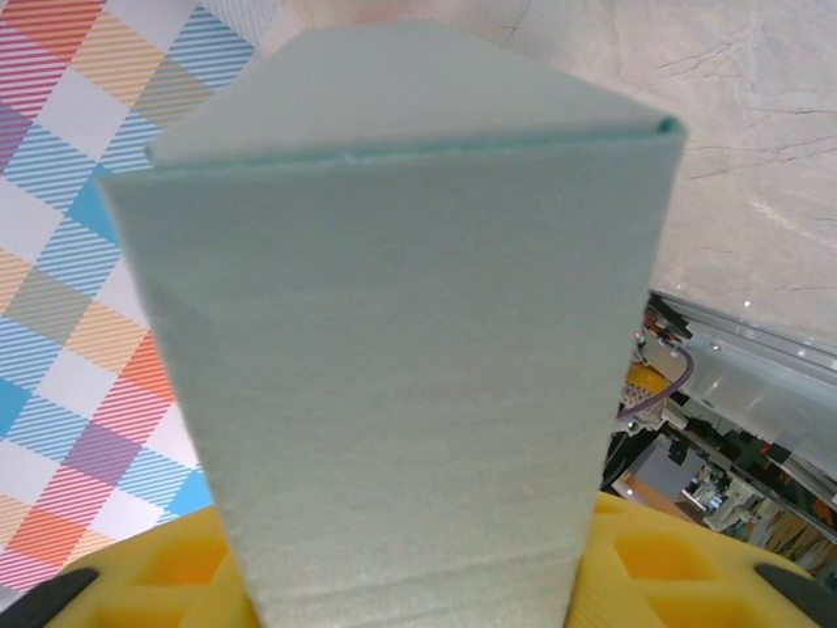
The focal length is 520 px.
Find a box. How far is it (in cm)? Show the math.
Position in the image: (406, 327)
Edges: (133, 273), (619, 392)
Span in pixels = sqrt((619 - 133)^2 + (392 - 273)^2) = 500 px
Physical span ≈ 4.8 cm
Distance = focal length * physical span / span in pixels = 520 * 4.8 / 500 = 5.0 cm
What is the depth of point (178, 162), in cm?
4.0
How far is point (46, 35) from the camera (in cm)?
65.5
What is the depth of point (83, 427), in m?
0.785
